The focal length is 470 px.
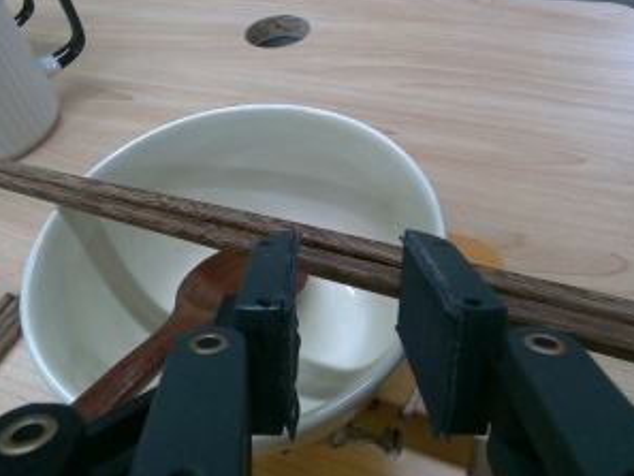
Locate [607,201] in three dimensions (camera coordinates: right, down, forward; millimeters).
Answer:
(136, -17, 218)

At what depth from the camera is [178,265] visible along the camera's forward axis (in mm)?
183

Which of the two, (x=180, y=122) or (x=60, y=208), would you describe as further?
(x=180, y=122)

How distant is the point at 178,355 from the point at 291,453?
10.6 centimetres

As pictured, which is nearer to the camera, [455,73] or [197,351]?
[197,351]

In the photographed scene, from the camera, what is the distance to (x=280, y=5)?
0.374m

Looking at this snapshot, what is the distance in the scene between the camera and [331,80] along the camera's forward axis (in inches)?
11.80

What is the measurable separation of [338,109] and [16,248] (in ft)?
0.624

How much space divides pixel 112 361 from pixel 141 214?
1.95 inches

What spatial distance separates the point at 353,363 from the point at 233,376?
0.117 m

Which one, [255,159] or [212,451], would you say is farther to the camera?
[255,159]

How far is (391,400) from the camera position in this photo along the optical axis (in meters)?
0.165

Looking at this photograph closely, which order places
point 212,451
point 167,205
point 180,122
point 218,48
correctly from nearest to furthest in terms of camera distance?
point 212,451, point 167,205, point 180,122, point 218,48

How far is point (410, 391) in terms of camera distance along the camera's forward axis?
16.7 cm

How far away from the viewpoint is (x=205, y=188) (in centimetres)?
18.2

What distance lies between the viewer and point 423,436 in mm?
157

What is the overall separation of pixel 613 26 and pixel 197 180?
305 millimetres

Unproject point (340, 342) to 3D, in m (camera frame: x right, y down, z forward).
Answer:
(0.009, 0.041, 0.181)

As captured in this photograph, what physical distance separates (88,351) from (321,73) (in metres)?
0.234

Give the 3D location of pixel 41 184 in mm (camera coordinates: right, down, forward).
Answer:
(-85, -16, 141)

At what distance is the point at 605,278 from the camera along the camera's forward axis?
0.192 meters

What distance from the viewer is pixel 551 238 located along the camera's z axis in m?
0.207

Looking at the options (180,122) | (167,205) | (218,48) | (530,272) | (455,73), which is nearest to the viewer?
(167,205)
